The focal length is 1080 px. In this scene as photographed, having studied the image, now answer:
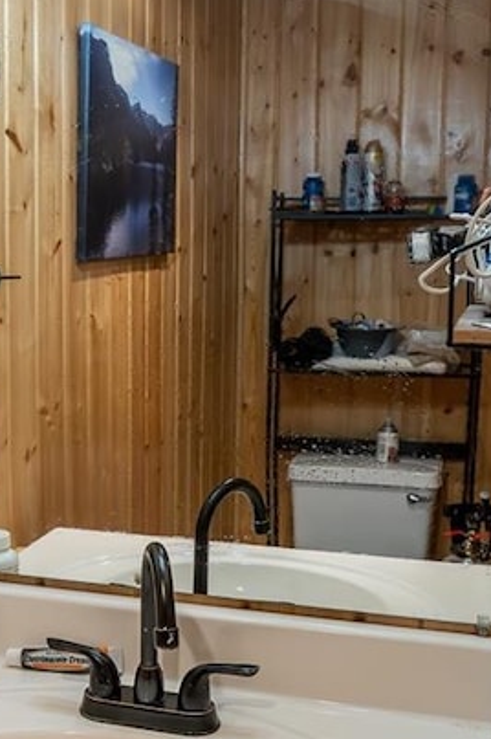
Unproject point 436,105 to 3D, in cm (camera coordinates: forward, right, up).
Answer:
(127, 22, 30)

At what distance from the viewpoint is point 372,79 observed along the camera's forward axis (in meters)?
1.30

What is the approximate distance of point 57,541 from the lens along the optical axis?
145 cm

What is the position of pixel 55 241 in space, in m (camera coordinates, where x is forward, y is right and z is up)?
(1.46, -0.26, 0.18)

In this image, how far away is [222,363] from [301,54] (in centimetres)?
39

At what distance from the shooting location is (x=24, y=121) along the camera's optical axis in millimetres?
1434

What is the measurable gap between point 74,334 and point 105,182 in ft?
0.69

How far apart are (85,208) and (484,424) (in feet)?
1.93

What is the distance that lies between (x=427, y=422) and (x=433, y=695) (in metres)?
0.32

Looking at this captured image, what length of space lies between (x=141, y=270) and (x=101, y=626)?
1.55 feet

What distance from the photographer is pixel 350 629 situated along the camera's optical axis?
1.30 metres

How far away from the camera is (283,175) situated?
4.43ft

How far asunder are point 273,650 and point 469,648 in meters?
0.23

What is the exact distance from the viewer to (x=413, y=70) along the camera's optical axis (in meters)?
1.28

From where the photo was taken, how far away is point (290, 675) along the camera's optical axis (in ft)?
4.29

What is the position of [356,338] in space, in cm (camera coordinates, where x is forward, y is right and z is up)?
(135, 13, 4)

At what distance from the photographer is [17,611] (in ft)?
4.58

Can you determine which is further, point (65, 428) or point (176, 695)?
point (65, 428)

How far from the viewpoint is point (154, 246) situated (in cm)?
143
